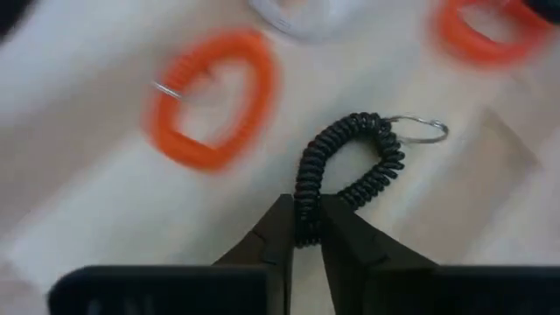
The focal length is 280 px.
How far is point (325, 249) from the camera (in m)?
0.09
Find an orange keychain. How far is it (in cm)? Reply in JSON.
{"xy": [240, 45], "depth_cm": 10.2}
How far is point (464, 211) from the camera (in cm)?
11.0
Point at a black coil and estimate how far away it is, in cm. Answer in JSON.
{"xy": [364, 125], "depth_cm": 10.3}
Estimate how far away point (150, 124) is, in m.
0.10
